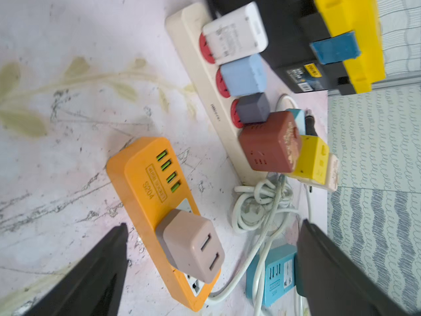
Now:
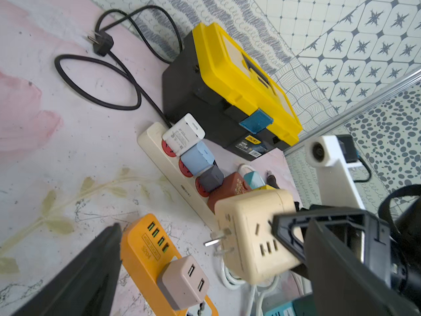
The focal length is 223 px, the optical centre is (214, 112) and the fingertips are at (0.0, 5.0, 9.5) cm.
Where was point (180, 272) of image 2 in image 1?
[190, 243]
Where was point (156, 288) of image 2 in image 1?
[154, 238]
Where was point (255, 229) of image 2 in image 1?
out of view
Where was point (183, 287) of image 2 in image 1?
[189, 259]
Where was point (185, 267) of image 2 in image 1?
[198, 236]
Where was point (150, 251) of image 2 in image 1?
[154, 189]
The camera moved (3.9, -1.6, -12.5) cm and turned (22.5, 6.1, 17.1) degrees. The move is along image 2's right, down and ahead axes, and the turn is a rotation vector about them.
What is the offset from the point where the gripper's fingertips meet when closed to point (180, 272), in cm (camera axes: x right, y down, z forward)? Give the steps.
Match in image 1: (190, 243)
Lens distortion: small
Corrected for the turn = (190, 243) rotated by (-22.5, -6.1, -17.1) degrees = (225, 415)
Disparity in y = 415 - 272 = 143 px
Pixels from centre = 415 - 112 = 303 px
Depth = (focal length * move down - pixels from centre * move ahead) / disparity = (223 * (-1.6) - 303 * (-12.5)) / 143 = (-356.8 - (-3787.5)) / 143 = 3430.7 / 143 = 24.0 cm
Right of the camera ~ -3.7 cm
Down from the camera ~ 16.2 cm
From the fingertips = (right, down, depth) - fingertips = (-3.7, 16.2, 24.0) - (0.0, 5.0, 9.5) = (-3.7, 11.2, 14.5) cm
Between the fingers? no
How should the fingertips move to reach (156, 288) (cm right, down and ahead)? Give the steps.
Match in image 1: (154, 238)
Lens distortion: small
Corrected for the turn = (154, 238) rotated by (-22.5, -6.1, -17.1) degrees = (172, 431)
Disparity in y = 431 - 288 = 143 px
Pixels from centre = 431 - 112 = 319 px
Depth = (focal length * move down - pixels from centre * move ahead) / disparity = (223 * (-1.6) - 319 * (-12.5)) / 143 = (-356.8 - (-3987.5)) / 143 = 3630.7 / 143 = 25.4 cm
Right of the camera ~ -6.6 cm
Down from the camera ~ 18.9 cm
From the fingertips = (right, down, depth) - fingertips = (-6.6, 18.9, 25.4) - (0.0, 5.0, 9.5) = (-6.6, 13.9, 15.9) cm
Between the fingers? no
